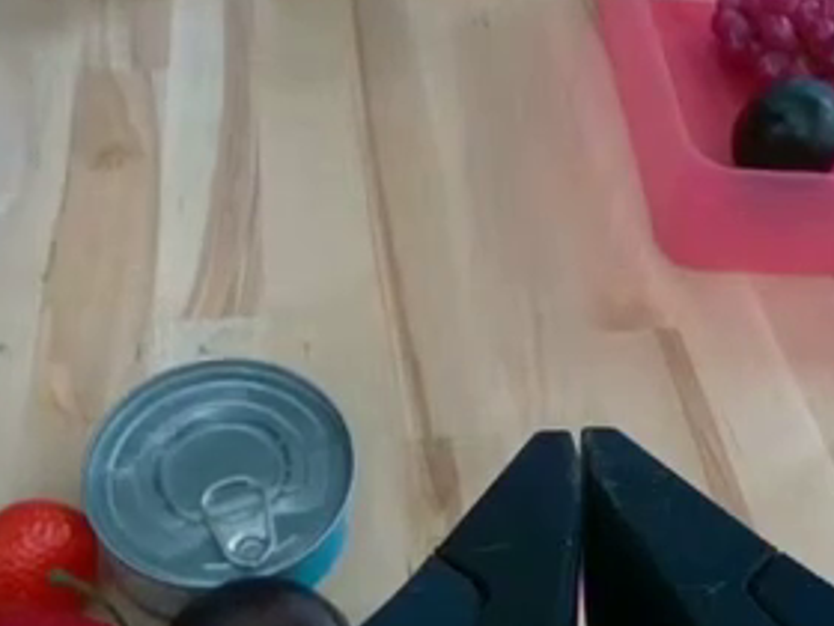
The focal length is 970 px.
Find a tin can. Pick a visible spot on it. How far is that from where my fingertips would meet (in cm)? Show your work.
Where the fingertips would meet: pixel (599, 481), depth: about 10.9 cm
Tin can: pixel (218, 475), depth: about 31.5 cm
Forward = object depth - fingertip depth = 31.5 - 10.9 = 20.6 cm
Right of the fingertips: about -10.3 cm
Down from the fingertips: about 3.3 cm
Straight-line distance = sqrt(forward^2 + right^2 + down^2) = sqrt(20.6^2 + (-10.3)^2 + 3.3^2) = 23.3 cm
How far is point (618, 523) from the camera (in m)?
0.08
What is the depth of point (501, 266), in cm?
43.6
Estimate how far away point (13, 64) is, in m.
0.48
